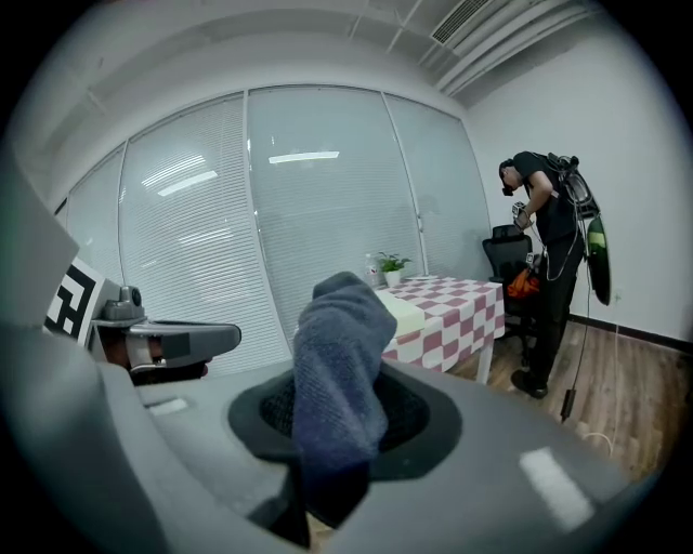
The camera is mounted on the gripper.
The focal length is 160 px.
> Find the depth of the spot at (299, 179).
Around 896 millimetres
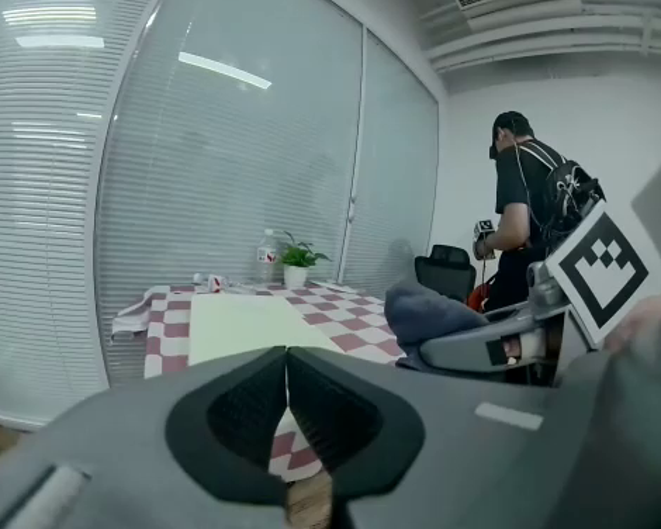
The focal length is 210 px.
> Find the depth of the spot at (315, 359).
Around 94 millimetres
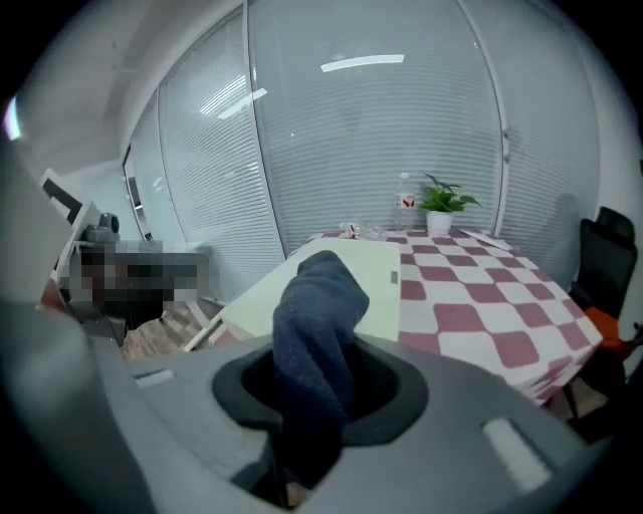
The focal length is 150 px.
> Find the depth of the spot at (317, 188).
Around 654 millimetres
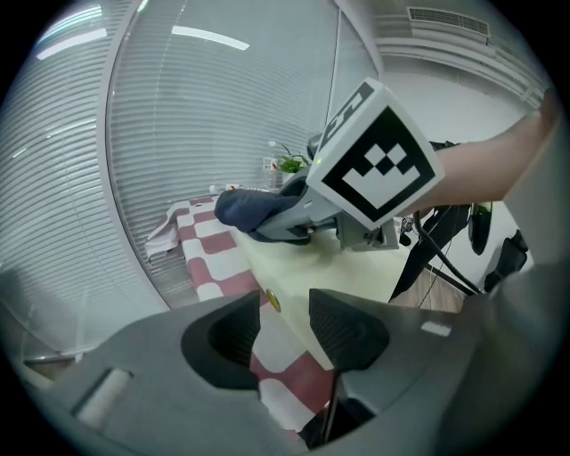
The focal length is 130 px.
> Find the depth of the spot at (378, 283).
Around 124 millimetres
